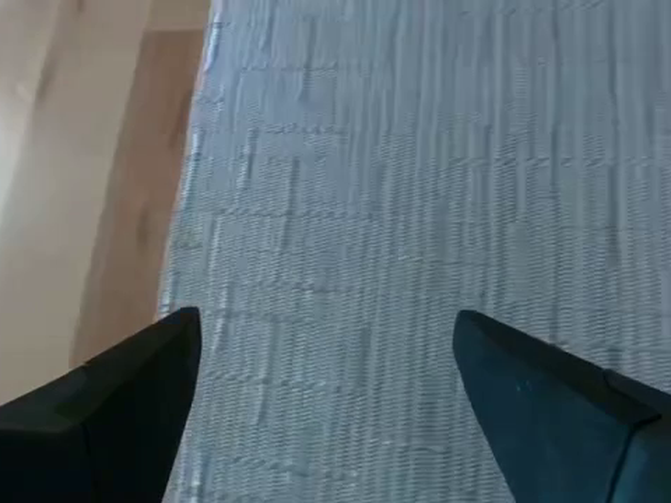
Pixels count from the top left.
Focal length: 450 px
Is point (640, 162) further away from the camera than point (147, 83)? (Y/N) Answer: N
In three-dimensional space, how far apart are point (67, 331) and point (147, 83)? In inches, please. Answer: 3.9 inches
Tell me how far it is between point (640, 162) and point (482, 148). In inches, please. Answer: 1.8 inches
